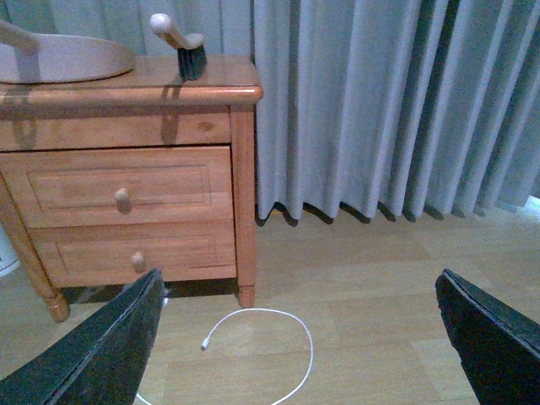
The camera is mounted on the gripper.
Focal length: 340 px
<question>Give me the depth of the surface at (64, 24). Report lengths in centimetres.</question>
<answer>about 72.3cm</answer>
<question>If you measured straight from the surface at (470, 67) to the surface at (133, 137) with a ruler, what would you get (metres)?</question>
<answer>about 0.805m</answer>
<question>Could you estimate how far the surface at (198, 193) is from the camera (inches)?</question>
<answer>about 23.5in</answer>
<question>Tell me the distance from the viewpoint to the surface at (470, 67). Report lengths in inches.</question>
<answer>about 32.4in</answer>
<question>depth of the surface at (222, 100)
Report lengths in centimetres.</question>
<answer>about 50.3cm</answer>
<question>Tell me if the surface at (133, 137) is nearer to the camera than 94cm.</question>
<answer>yes</answer>
